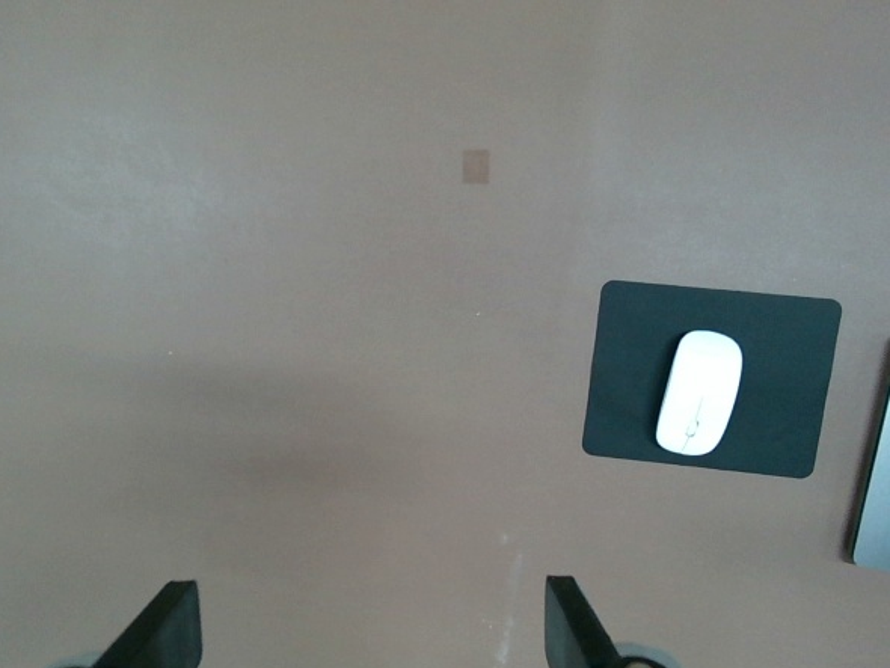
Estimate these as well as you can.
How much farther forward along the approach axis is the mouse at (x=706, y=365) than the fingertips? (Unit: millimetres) 348
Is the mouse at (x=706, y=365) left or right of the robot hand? right
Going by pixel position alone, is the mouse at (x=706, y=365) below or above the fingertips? above
